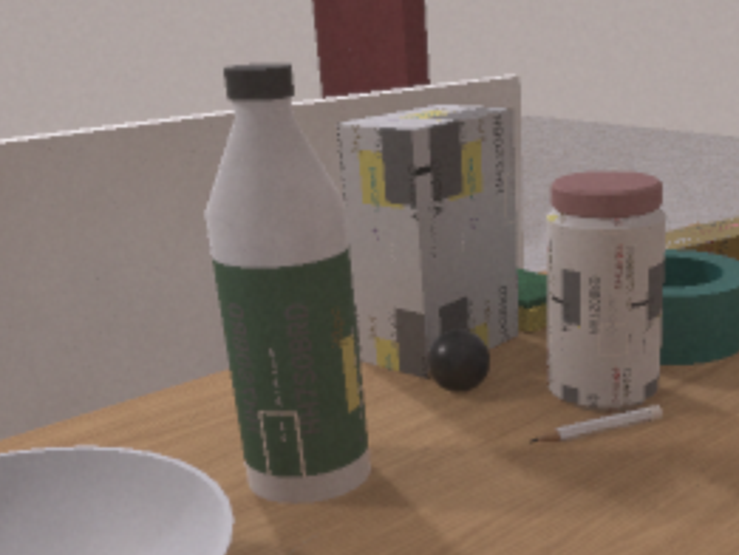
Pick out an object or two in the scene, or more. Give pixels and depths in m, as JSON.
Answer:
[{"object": "jar", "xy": [604, 287], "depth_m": 0.532}, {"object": "bottle", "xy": [287, 298], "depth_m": 0.456}]

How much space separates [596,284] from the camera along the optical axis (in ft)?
1.749

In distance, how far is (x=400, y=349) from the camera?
64.0 cm

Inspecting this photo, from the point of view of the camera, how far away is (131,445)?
1.870 feet

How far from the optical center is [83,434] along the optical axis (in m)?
0.591

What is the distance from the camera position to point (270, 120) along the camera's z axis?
0.454m

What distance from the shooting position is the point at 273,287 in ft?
1.490
